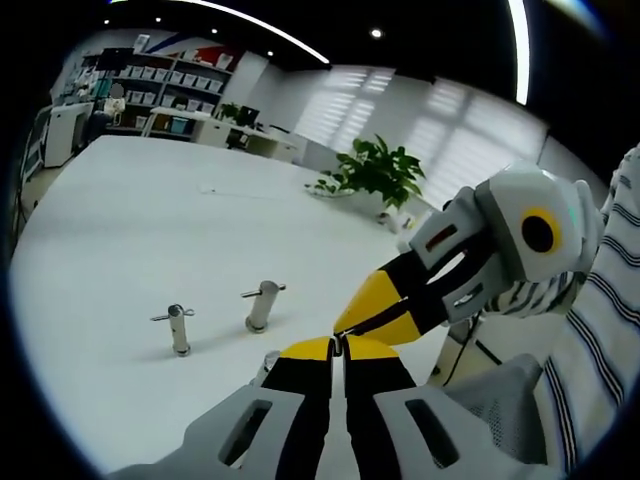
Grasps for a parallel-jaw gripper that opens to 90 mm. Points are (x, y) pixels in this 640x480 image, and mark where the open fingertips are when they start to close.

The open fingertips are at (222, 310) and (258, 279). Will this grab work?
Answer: No

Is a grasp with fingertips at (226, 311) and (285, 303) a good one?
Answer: Yes

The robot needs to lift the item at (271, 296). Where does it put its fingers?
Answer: [[244, 286], [278, 329]]

